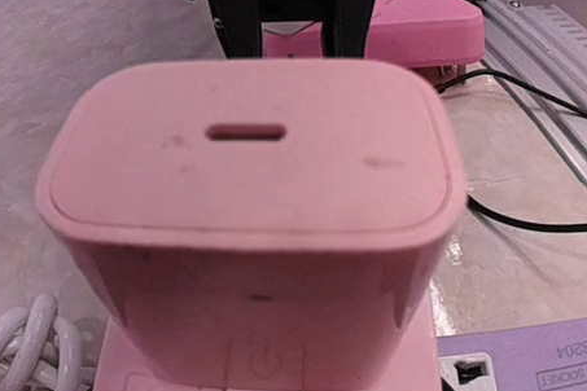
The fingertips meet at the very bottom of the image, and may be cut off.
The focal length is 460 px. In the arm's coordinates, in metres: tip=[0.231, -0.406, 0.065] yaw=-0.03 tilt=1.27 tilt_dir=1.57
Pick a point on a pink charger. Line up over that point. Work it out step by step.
Pink charger: pixel (258, 212)
Spot straight below the gripper: (263, 389)
Offset right in the image ≈ 0.007 m
Offset up in the image ≈ -0.007 m, after correcting for the viewing angle (in raw pixels, the point is above the landing spot)
Image right, in the arm's axes = (cos(yaw), sin(yaw)) = (cos(-0.03), sin(-0.03)) = (1.000, -0.030)
Image up, in the arm's axes = (-sin(yaw), cos(yaw)) = (0.030, 1.000)
Move = offset right * image right + offset up * image up = 0.007 * (1.000, -0.030) + (-0.007) * (0.030, 1.000) = (0.007, -0.007) m
New position = tip + move = (0.231, -0.406) + (0.007, -0.007) = (0.238, -0.413) m
Length of the move = sqrt(0.007^2 + (-0.007)^2) = 0.010 m
Lined up before the move (within 0.02 m)? 0.010 < 0.02, so yes
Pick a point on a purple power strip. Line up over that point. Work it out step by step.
Purple power strip: pixel (574, 385)
Spot straight below the gripper: (263, 389)
Offset right in the image ≈ 0.094 m
Offset up in the image ≈ -0.005 m
Image right, in the arm's axes = (cos(yaw), sin(yaw)) = (cos(-0.03), sin(-0.03)) = (1.000, -0.030)
Image up, in the arm's axes = (-sin(yaw), cos(yaw)) = (0.030, 1.000)
Move = offset right * image right + offset up * image up = 0.094 * (1.000, -0.030) + (-0.005) * (0.030, 1.000) = (0.094, -0.008) m
New position = tip + move = (0.231, -0.406) + (0.094, -0.008) = (0.325, -0.414) m
Length of the move = sqrt(0.094^2 + (-0.008)^2) = 0.094 m
Lined up before the move (within 0.02 m)? 0.094 >= 0.02, so no
